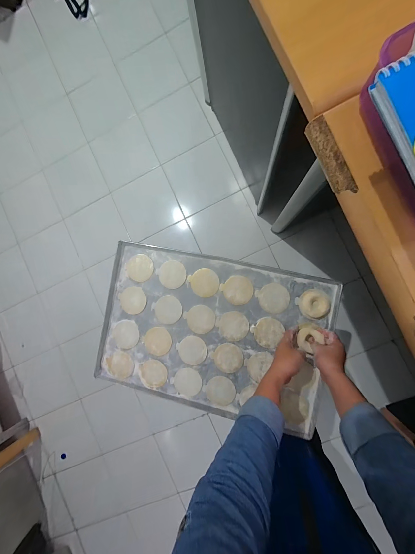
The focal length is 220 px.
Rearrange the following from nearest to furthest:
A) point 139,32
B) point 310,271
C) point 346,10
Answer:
point 346,10 < point 310,271 < point 139,32

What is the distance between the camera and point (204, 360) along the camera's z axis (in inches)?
23.47

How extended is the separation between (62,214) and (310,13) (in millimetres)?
1432

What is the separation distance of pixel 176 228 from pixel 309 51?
80.6 centimetres

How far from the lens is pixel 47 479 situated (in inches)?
43.42

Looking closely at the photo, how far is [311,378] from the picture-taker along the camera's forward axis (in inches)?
22.11

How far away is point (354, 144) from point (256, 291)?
36.6 centimetres

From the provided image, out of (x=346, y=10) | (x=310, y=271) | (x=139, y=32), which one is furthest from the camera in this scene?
(x=139, y=32)

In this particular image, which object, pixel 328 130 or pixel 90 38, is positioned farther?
pixel 90 38

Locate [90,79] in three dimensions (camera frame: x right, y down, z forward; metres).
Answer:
(-0.629, -1.061, 1.185)

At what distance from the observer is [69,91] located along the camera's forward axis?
3.878 ft

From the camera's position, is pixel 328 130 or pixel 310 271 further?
pixel 310 271

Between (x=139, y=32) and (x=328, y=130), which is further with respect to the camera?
(x=139, y=32)

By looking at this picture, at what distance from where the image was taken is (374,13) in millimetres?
292

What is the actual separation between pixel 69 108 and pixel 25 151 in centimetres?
34.7

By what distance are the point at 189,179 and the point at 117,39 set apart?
843 mm

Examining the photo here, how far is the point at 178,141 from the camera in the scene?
109.7 centimetres

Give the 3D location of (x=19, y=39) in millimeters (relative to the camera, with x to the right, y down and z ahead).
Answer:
(-1061, -1339, 1248)

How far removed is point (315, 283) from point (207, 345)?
1.080 feet

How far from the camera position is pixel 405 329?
0.306 m

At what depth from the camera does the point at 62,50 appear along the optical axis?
119.7cm

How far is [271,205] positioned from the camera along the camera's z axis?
3.190 feet

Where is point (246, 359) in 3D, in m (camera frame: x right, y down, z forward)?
(0.104, 0.220, 0.587)
